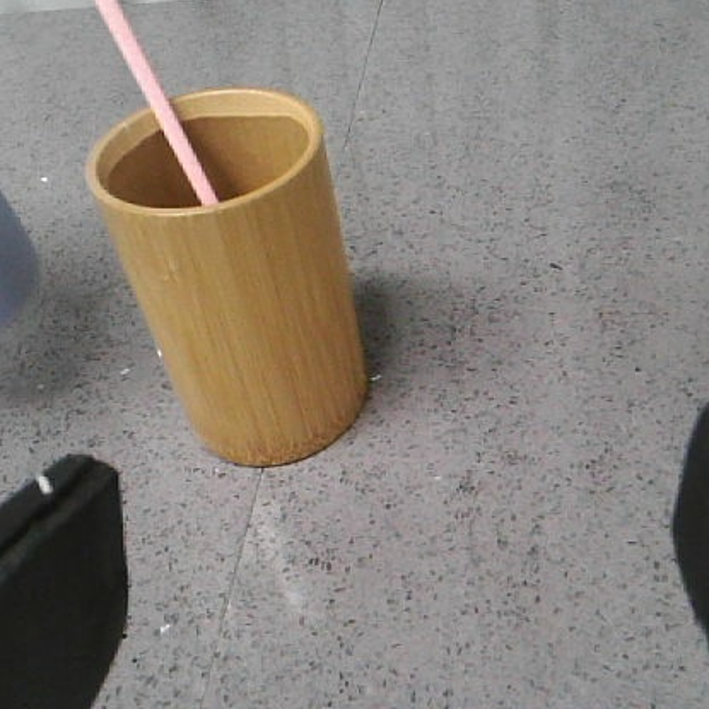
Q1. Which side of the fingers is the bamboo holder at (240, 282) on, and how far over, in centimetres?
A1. left: 5.0

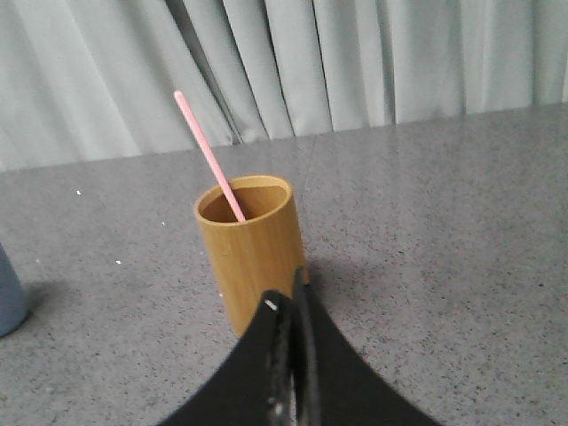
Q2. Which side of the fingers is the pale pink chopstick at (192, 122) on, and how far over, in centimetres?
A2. left: 8.0

